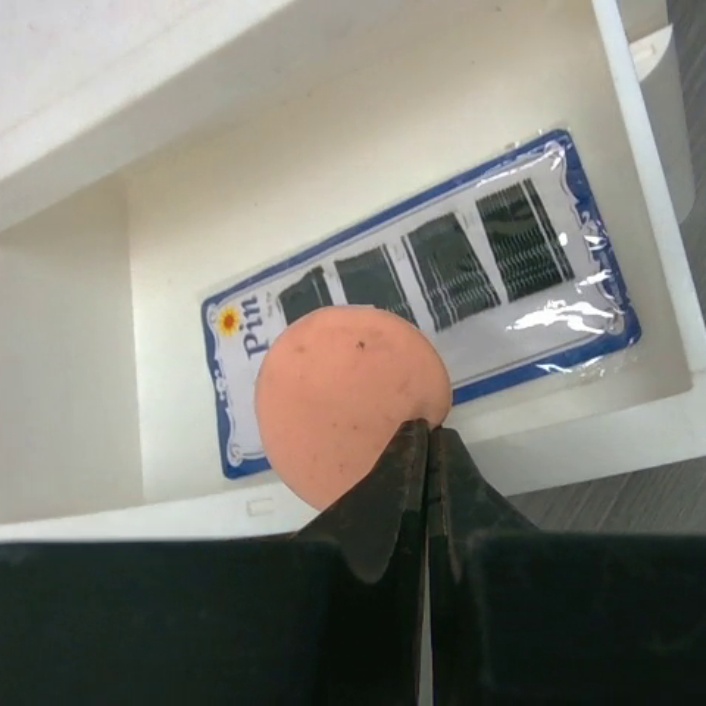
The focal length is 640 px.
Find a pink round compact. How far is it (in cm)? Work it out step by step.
Location: (352, 378)
Endpoints: (264, 449), (421, 332)
Apparent span = sqrt((421 - 264)**2 + (449 - 332)**2) = 196 px
True span ~ 4.6 cm
Distance from the camera = focal length * true span / apparent span = 640 * 4.6 / 196 = 15.0 cm
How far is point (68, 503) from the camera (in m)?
0.240
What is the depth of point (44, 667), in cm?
3.0
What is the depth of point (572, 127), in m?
0.215
